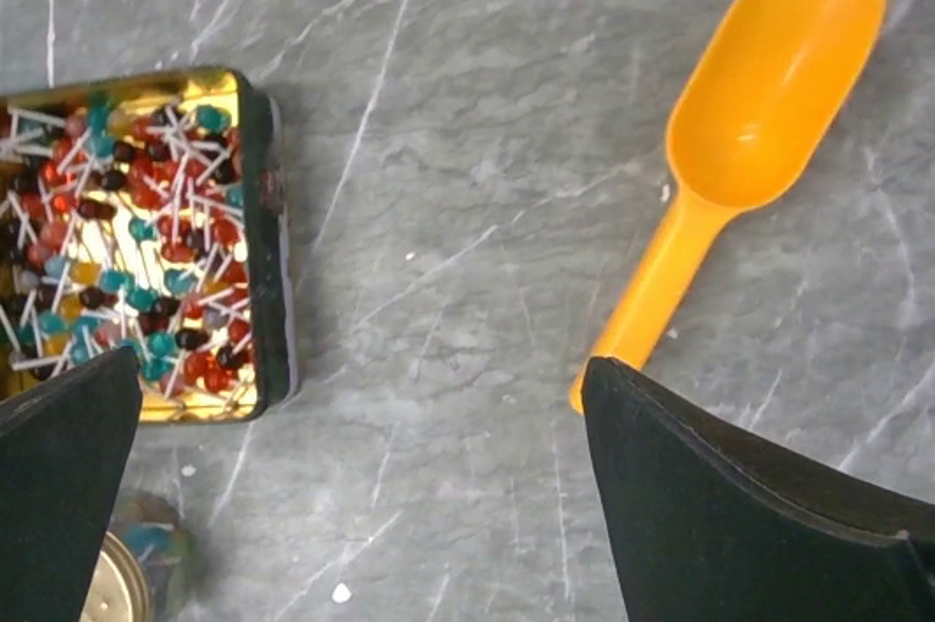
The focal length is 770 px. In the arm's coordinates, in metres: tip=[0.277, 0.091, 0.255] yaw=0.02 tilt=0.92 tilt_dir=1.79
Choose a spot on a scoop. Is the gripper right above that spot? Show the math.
Scoop: pixel (753, 118)
Spot straight below the gripper: (499, 322)
Offset right in the picture ≈ 0.112 m
Offset up in the picture ≈ 0.088 m
Picture right, in the arm's axes = (cos(yaw), sin(yaw)) = (cos(0.02), sin(0.02)) = (1.000, 0.020)
Picture up, in the arm's axes = (-sin(yaw), cos(yaw)) = (-0.020, 1.000)
Move = offset right × picture right + offset up × picture up = 0.112 × (1.000, 0.020) + 0.088 × (-0.020, 1.000) = (0.110, 0.090) m
Target = tip + move = (0.277, 0.091) + (0.110, 0.090) = (0.387, 0.181) m
Length of the move = √(0.110² + 0.090²) = 0.142 m
Lined up (within 0.02 m)? 0.142 ≥ 0.02, so no
